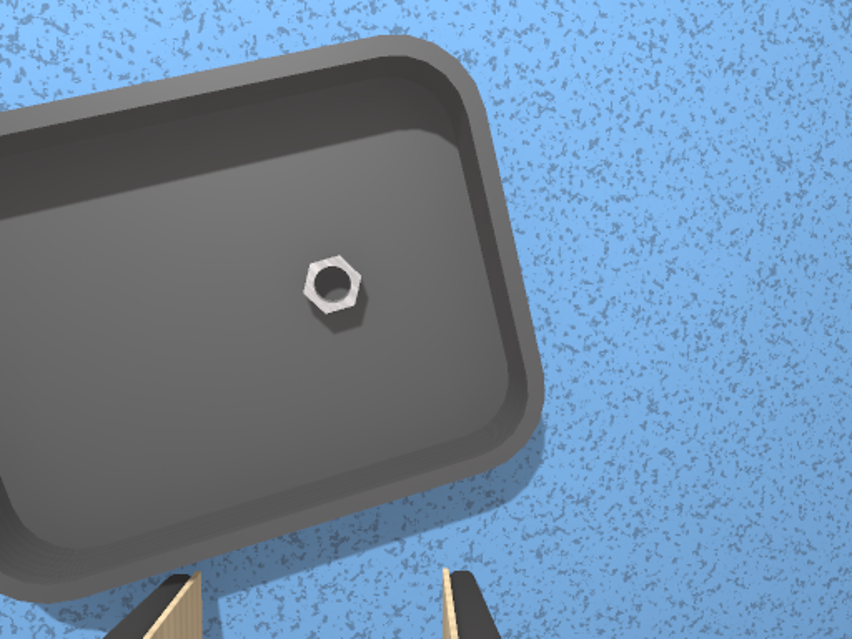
Operator: Seen from my wrist camera, is the surface at (x=564, y=35) above or below my line, and how far? In inches, please. Use signs: + is up.
Robot: +4.5
Operator: fingers -> the nut seen at (x=323, y=302): lateral, vertical, depth? In inches, please. Use signs: + is right and up and forward.
Robot: (+0.0, +2.4, -0.1)
Operator: How far in front of the tool tip does the surface at (x=564, y=35) sit along the gripper's pointing direction, ignoring sideways offset? In inches, please.
Robot: 0.3
Operator: What planar nudge makes the fingers point straight at the tray seen at (x=212, y=321)? In inches, please. Count right and up as positive.
Robot: (-0.8, +2.2)
Operator: The surface at (x=814, y=609): offset from the fingertips, in the hand frame? In inches, please. Positive means right and up and forward.
Robot: (+4.7, -0.7, +1.1)
Operator: Along the approach vector, what's the offset from the TCP to the surface at (x=566, y=611)? In inches, please.
Robot: 0.7
